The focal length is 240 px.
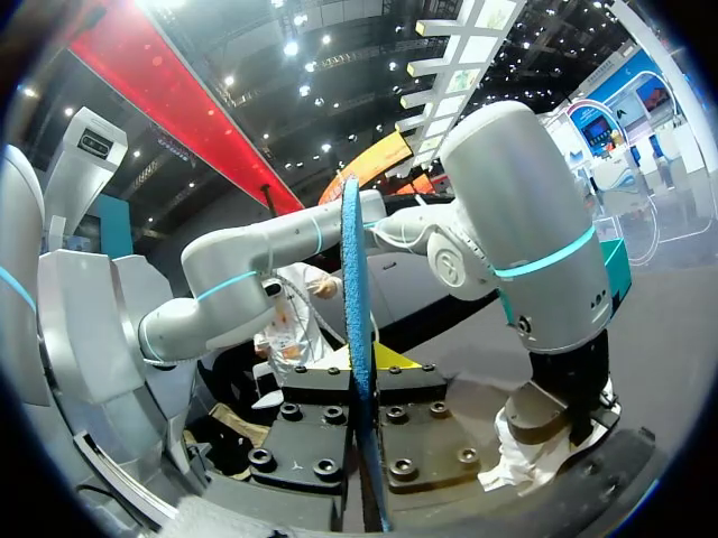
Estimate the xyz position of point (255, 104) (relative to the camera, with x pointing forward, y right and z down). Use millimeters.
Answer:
(4230, -2508, -3532)

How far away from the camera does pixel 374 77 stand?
4704 millimetres

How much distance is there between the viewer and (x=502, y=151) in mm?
121

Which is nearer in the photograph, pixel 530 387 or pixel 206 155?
pixel 530 387

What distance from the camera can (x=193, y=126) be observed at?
3.454 metres

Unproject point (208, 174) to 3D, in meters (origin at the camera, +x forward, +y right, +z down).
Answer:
(4.962, -4.066, -2.186)

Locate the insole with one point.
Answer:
(356,291)

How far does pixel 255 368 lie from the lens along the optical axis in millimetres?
2144

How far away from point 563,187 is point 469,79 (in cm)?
764.2

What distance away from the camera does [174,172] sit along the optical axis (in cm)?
428.2

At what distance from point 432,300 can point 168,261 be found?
283.00 inches

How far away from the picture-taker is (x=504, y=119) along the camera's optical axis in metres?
0.115

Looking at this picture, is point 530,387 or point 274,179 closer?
point 530,387

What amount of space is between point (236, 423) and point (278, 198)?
6.239 meters

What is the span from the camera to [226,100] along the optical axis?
147.62 inches

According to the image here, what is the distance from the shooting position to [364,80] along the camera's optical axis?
4.684 meters

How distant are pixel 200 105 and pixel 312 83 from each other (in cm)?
258.6

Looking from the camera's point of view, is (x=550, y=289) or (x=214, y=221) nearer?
(x=550, y=289)
